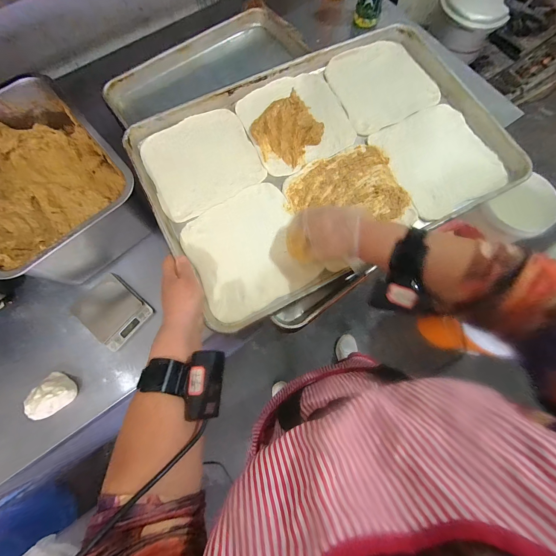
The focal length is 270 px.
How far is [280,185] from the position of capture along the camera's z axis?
18.08 inches

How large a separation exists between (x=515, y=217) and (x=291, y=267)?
1229mm

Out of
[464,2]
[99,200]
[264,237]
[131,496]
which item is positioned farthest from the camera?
[464,2]

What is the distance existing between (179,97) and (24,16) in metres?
0.406

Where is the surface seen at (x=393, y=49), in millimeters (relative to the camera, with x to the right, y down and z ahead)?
(237, -468, 543)

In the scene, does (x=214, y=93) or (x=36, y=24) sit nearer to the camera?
(x=214, y=93)

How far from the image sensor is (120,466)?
0.250m

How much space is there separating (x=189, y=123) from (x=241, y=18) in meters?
0.304

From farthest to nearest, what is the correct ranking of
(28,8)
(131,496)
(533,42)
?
(533,42)
(28,8)
(131,496)

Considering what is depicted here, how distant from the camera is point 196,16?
2.616 feet

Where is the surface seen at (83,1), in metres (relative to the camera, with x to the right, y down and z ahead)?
(-0.482, -0.685, 0.658)

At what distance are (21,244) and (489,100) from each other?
110.0 cm

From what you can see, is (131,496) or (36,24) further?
(36,24)

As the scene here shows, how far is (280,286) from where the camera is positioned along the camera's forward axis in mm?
418

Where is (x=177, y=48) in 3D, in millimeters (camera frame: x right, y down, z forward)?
(-208, -475, 549)

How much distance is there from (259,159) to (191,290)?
0.270m

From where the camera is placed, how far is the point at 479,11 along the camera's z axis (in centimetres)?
107.1

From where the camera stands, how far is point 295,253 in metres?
0.406

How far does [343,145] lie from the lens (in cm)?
48.2

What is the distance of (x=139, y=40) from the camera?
2.513ft

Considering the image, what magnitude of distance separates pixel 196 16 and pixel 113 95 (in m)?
0.509

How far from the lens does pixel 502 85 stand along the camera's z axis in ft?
4.496
